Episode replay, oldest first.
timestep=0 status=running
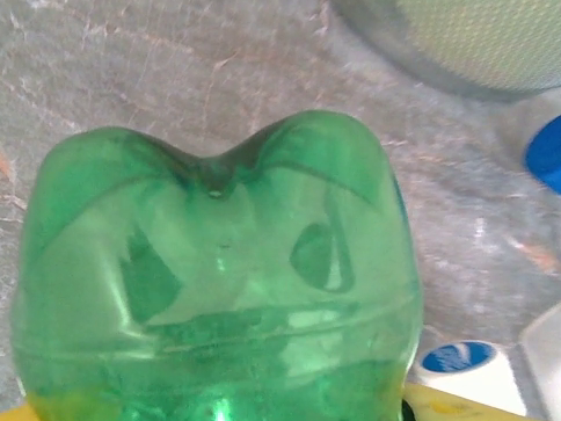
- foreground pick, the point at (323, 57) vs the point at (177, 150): point at (177, 150)
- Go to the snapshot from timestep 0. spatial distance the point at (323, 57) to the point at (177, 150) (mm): 77
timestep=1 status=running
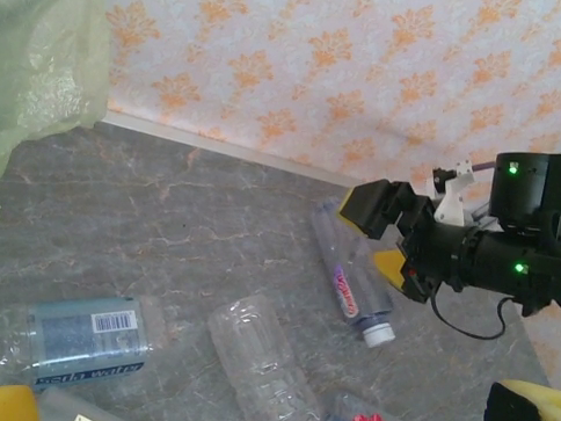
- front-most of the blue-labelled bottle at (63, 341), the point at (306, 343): blue-labelled bottle at (63, 341)
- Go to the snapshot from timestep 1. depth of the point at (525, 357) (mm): 687
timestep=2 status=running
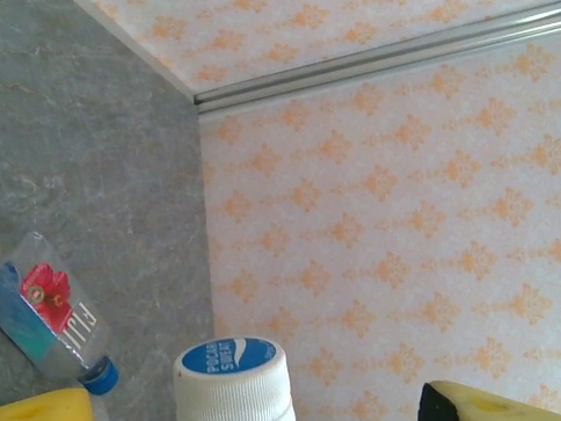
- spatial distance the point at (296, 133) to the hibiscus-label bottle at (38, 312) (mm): 565
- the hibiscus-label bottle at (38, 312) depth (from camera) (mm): 311
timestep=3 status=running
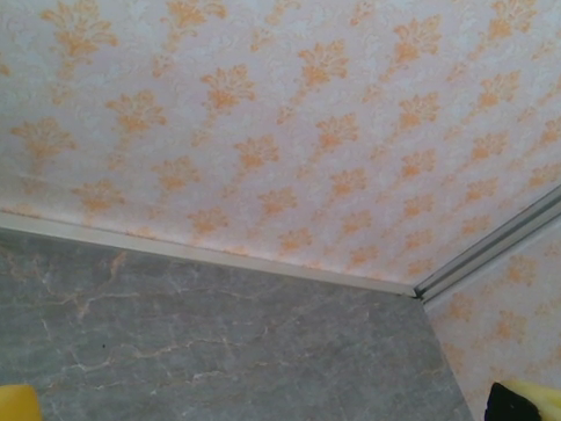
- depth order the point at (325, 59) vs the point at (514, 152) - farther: point at (514, 152)
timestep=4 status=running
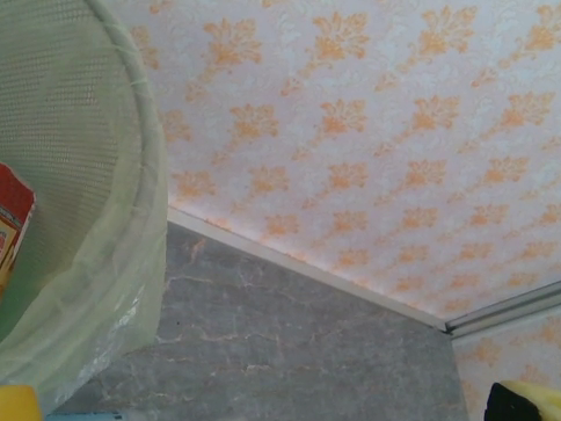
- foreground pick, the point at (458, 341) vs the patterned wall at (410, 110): patterned wall at (410, 110)
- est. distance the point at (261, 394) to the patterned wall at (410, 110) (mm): 357
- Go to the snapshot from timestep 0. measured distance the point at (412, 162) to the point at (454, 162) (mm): 23
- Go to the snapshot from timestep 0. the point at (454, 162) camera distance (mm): 209
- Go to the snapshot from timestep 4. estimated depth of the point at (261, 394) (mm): 519
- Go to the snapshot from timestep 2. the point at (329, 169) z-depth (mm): 774
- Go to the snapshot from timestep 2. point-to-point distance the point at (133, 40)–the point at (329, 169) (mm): 360
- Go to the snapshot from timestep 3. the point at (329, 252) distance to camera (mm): 723
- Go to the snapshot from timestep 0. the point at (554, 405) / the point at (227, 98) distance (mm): 206
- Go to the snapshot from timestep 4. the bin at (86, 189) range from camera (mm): 242
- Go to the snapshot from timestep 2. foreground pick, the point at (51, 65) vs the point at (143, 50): point at (51, 65)
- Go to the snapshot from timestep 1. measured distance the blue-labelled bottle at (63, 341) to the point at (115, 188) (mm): 201
